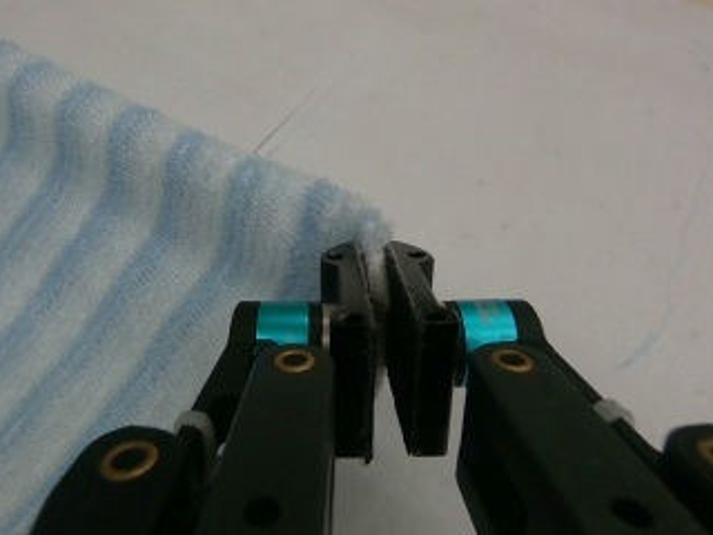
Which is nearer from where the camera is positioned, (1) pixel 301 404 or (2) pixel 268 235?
(1) pixel 301 404

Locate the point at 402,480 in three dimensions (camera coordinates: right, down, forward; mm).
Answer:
(10, 49, 112)

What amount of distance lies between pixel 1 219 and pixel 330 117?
0.384 ft

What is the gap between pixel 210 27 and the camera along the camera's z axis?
206 millimetres

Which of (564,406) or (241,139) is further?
(241,139)

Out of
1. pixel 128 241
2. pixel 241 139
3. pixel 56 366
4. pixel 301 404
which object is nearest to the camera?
pixel 301 404

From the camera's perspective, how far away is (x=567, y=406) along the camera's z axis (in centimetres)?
6.2

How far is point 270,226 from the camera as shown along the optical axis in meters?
0.11

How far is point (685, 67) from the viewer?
0.20 metres

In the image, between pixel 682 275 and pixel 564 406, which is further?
pixel 682 275

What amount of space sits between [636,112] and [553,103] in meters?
0.03

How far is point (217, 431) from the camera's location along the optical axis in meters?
0.07

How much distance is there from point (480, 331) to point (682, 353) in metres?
0.08

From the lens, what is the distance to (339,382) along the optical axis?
80mm

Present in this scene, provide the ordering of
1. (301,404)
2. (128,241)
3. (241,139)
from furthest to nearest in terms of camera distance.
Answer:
(241,139)
(128,241)
(301,404)

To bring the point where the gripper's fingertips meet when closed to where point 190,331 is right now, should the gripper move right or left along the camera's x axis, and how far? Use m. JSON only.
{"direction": "left", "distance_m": 0.040}

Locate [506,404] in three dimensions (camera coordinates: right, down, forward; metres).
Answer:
(0.019, 0.017, 0.063)

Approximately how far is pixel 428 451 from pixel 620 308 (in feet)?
0.28

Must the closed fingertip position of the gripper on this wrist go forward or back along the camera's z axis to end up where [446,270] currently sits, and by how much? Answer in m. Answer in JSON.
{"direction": "forward", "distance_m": 0.031}

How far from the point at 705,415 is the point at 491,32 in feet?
0.53

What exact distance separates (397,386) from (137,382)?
56 millimetres

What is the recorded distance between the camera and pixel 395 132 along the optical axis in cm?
17.4

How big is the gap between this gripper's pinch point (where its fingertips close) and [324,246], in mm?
16

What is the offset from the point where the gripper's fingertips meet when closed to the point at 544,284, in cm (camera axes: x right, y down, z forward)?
(5.3, -0.4, 3.0)

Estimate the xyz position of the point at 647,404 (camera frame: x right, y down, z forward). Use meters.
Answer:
(0.072, 0.034, 0.125)

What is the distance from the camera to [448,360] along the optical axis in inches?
3.15

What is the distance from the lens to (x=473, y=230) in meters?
0.15
